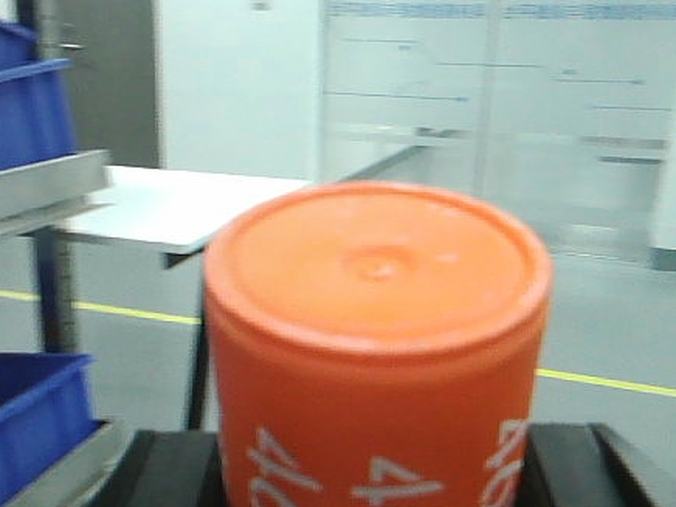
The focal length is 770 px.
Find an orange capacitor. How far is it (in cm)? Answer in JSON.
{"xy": [374, 419], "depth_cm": 7.9}
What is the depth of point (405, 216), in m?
0.100
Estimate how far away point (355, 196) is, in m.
0.105
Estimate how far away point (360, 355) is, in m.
0.076
